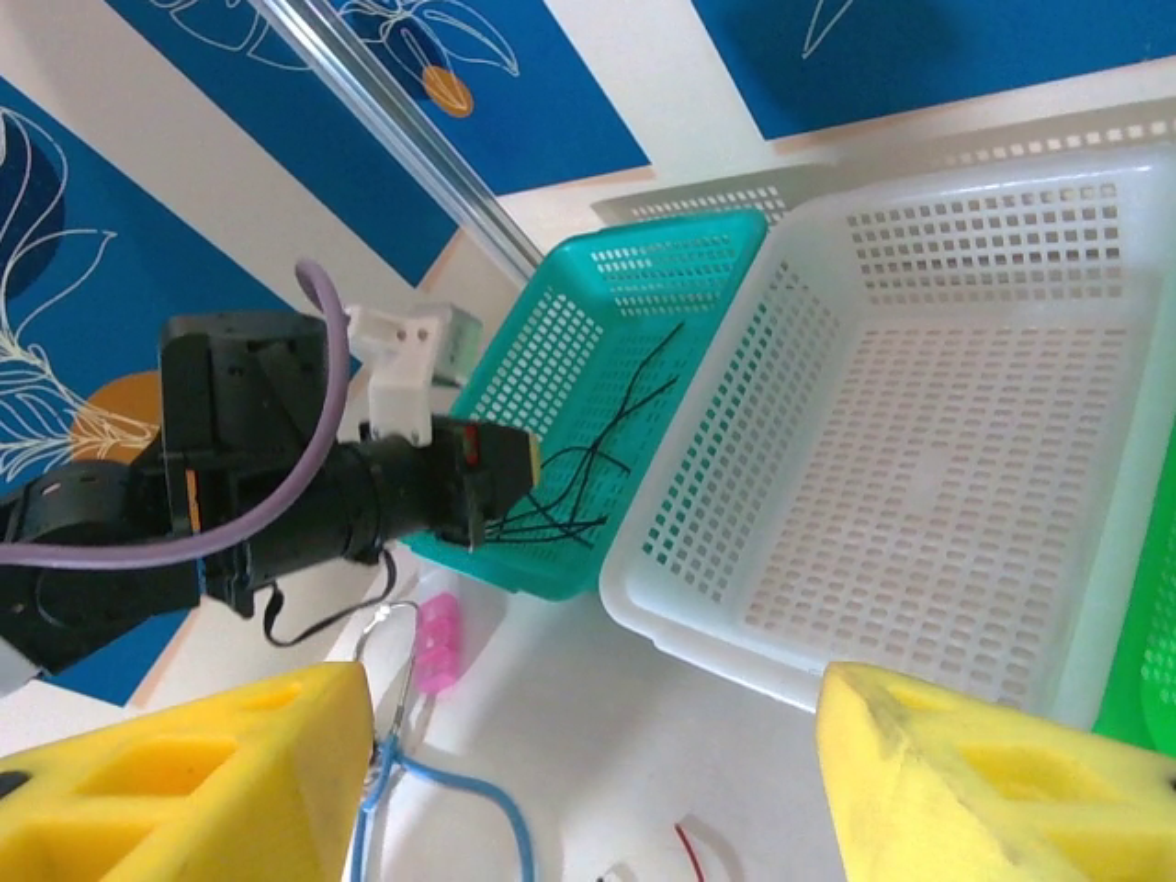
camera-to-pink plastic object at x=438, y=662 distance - 0.632 m
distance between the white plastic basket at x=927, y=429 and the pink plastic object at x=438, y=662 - 0.438 m
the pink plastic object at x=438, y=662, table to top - 0.021 m
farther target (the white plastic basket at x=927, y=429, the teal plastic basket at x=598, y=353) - the teal plastic basket
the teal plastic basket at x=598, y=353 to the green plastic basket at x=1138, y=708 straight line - 0.559 m
